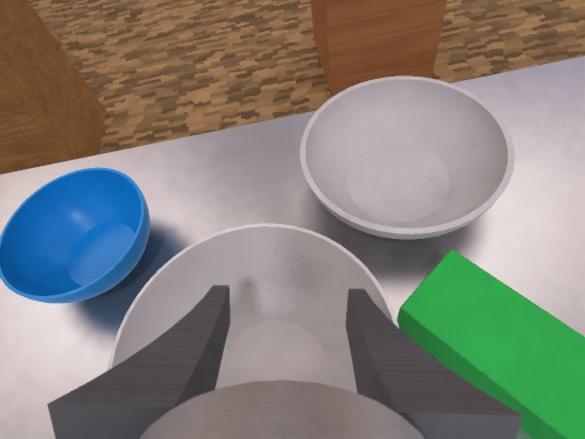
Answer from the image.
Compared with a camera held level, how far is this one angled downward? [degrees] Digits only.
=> 57
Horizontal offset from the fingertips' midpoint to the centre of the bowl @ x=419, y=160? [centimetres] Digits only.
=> 12.8
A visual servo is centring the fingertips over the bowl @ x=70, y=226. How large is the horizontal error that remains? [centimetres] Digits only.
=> 15.4
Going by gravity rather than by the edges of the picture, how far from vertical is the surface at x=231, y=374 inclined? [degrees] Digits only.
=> 90
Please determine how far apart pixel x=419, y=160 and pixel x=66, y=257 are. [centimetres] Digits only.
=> 25.1
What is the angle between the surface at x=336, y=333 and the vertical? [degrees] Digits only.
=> 37
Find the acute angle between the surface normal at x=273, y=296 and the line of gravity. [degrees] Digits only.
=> 53
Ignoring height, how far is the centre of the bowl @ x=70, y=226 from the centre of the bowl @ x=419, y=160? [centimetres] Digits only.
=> 20.6
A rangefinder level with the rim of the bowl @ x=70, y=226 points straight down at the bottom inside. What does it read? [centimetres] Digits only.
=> 3.5
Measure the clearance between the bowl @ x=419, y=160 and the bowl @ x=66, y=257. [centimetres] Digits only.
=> 9.8
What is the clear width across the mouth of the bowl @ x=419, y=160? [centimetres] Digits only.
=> 11.8
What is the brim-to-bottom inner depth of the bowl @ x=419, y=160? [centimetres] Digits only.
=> 3.5
